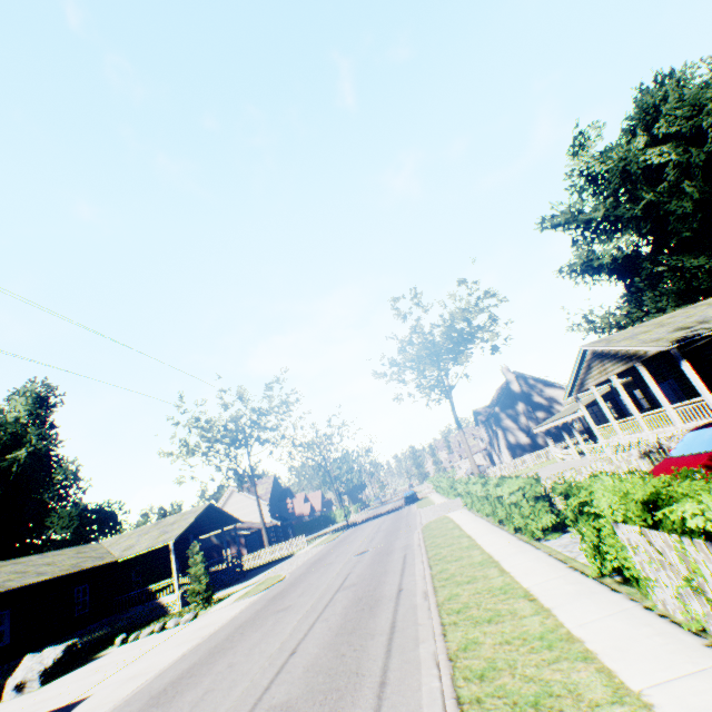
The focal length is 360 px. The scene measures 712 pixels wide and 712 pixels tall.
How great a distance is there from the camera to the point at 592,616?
561cm

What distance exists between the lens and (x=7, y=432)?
36500 millimetres

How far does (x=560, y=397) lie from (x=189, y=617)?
45.5 metres

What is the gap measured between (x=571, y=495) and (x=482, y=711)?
392 centimetres

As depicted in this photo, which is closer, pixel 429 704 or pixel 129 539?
pixel 429 704

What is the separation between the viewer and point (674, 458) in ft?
32.5

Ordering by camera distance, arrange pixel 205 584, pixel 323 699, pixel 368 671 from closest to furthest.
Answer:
1. pixel 323 699
2. pixel 368 671
3. pixel 205 584

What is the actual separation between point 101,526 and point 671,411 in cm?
8935

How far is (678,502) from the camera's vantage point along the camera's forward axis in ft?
14.2

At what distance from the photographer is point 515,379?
157 ft

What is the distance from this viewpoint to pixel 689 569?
14.0ft

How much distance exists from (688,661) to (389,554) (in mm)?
14851

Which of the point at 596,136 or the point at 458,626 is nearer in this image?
the point at 458,626

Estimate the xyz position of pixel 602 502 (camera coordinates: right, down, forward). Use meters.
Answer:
(3.92, 2.33, 5.66)

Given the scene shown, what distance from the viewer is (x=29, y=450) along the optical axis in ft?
120

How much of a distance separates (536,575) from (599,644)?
3.39 meters

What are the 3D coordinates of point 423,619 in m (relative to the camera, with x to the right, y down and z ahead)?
(1.55, 6.05, 8.19)

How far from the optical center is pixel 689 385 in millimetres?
20359

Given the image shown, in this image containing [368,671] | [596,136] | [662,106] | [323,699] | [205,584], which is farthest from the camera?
[596,136]

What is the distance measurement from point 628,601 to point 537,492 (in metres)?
5.39

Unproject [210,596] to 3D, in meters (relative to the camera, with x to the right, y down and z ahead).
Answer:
(-8.97, 14.88, 22.00)

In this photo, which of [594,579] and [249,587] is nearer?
[594,579]

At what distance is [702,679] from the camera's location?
3734 mm
